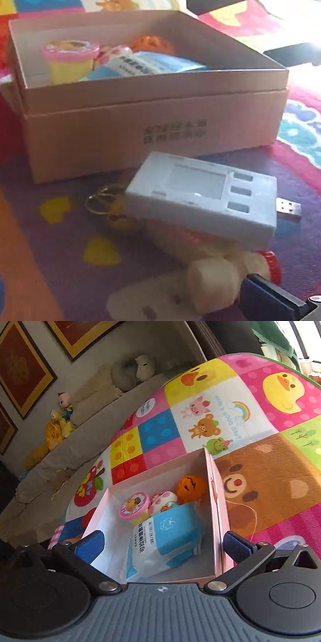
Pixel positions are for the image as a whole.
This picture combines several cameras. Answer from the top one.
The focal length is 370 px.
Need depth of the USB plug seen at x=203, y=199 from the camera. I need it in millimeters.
It's roughly 188 mm from the lens.
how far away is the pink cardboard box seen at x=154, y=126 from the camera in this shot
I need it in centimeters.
It's 25.0 cm away.
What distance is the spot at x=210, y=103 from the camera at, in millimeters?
Around 259 mm.
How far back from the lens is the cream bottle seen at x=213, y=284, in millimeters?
Looks like 165 mm.
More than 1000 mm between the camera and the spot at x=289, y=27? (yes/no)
No.
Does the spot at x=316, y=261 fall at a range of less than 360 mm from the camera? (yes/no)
Yes.
